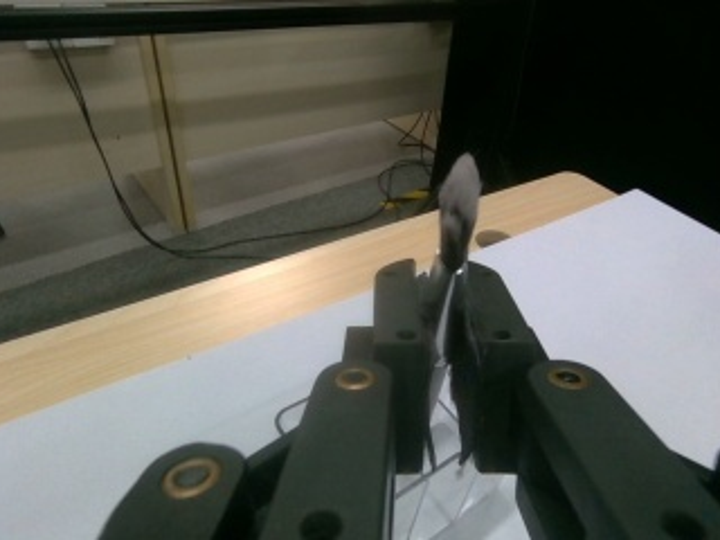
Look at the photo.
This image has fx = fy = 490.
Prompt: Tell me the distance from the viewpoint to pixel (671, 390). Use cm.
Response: The camera is 37.6cm from pixel (671, 390).

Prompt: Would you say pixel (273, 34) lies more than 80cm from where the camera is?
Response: Yes.

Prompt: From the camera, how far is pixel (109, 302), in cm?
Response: It's roughly 134.3cm from the lens.

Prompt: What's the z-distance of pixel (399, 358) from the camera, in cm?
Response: 7.8cm, roughly.

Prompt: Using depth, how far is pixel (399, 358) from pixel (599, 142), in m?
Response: Roughly 1.342m in a straight line.

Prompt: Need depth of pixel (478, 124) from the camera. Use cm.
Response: That's 145.6cm.

